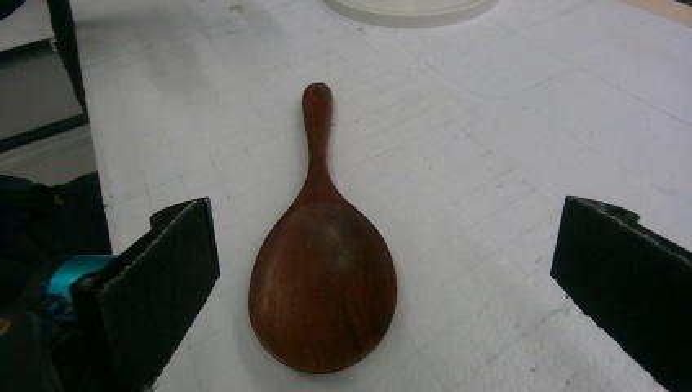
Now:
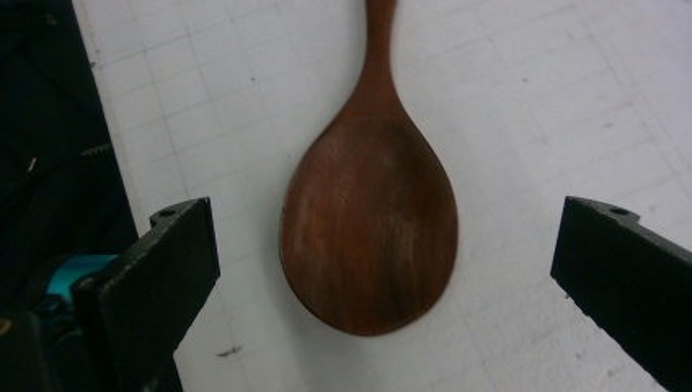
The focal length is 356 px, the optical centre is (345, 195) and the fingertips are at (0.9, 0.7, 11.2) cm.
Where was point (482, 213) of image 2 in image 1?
[418, 262]
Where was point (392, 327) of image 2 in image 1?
[352, 361]
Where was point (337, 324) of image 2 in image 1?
[301, 367]
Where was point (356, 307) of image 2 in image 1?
[318, 350]
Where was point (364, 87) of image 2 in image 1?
[309, 184]
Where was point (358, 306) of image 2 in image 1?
[320, 349]
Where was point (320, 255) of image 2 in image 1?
[284, 313]
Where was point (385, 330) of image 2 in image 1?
[346, 366]
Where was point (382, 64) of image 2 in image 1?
[322, 169]
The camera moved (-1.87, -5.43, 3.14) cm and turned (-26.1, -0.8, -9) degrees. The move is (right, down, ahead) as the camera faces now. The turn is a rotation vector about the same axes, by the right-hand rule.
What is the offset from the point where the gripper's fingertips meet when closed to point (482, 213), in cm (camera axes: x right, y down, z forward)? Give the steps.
In image 1: (418, 262)
Lens distortion: small
Corrected for the turn = (418, 262) rotated by (26.1, 0.8, 9) degrees = (426, 109)
Disparity in y = 109 - 213 = -104 px
Pixels from centre = 109 - 195 = -86 px
Depth = (focal length * move down - pixels from centre * move ahead) / disparity = (356 * (-5.43) - (-86) * 3.14) / (-104) = (-1933.08 - (-270.04)) / (-104) = -1663.04 / (-104) = 16.0 cm
Right of the camera = (x - centre x) * depth / focal length = (482 - 345) * 16.0 / 356 = 6.2 cm
Down from the camera = (y - centre y) * depth / focal length = (213 - 195) * 16.0 / 356 = 0.8 cm
From the fingertips = (right, down, depth) - fingertips = (6.2, 0.8, 16.0) - (0.9, 0.7, 11.2) = (5.3, 0.1, 4.8) cm
Between the fingers? no
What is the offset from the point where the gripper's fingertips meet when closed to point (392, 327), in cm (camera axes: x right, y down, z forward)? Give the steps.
In image 1: (352, 361)
Lens distortion: small
Corrected for the turn = (352, 361) rotated by (26.1, 0.8, 9) degrees = (345, 188)
Disparity in y = 188 - 327 = -139 px
Pixels from centre = 188 - 195 = -7 px
Depth = (focal length * move down - pixels from centre * move ahead) / disparity = (356 * (-5.43) - (-7) * 3.14) / (-139) = (-1933.08 - (-21.98)) / (-139) = -1911.1 / (-139) = 13.7 cm
Right of the camera = (x - centre x) * depth / focal length = (392 - 345) * 13.7 / 356 = 1.8 cm
Down from the camera = (y - centre y) * depth / focal length = (327 - 195) * 13.7 / 356 = 5.1 cm
From the fingertips = (right, down, depth) - fingertips = (1.8, 5.1, 13.7) - (0.9, 0.7, 11.2) = (0.9, 4.4, 2.5) cm
Between the fingers? no
